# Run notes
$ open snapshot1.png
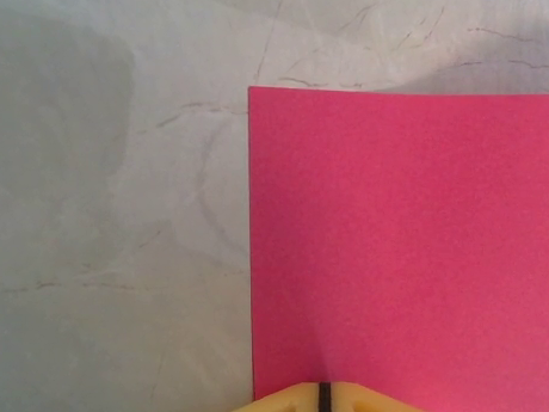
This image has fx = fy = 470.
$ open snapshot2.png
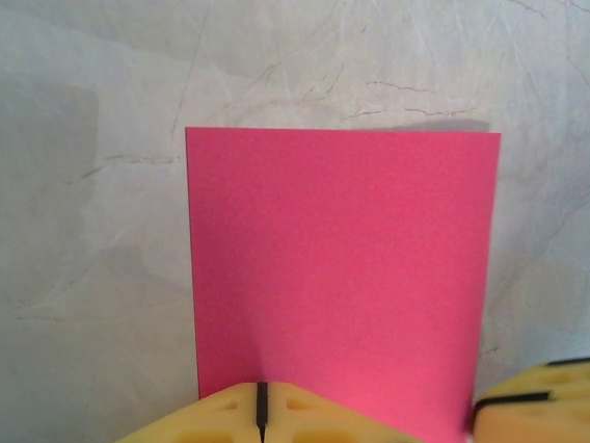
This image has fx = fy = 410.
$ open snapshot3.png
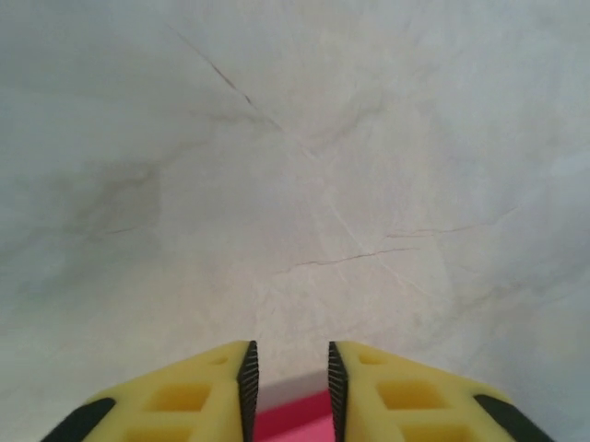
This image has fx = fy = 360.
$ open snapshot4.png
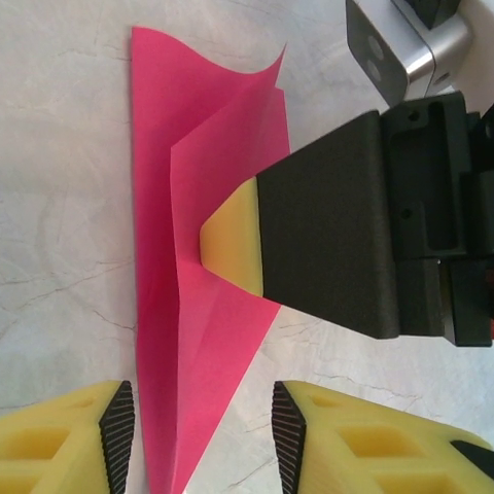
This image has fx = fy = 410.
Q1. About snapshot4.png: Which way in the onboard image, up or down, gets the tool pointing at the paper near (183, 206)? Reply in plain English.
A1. Up, in the camera frame.

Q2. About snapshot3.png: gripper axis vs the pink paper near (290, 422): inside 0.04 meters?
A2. no

